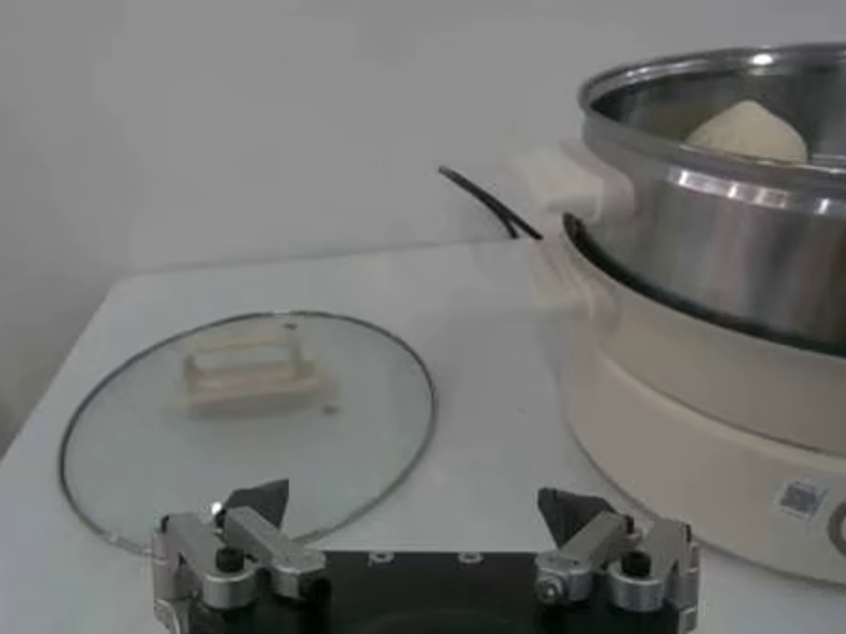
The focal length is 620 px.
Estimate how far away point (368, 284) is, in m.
0.613
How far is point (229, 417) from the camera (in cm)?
45.2
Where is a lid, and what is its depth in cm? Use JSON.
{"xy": [250, 422], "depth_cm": 44.4}
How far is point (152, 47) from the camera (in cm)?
55.5
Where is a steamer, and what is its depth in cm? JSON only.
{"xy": [792, 301], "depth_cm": 24.7}
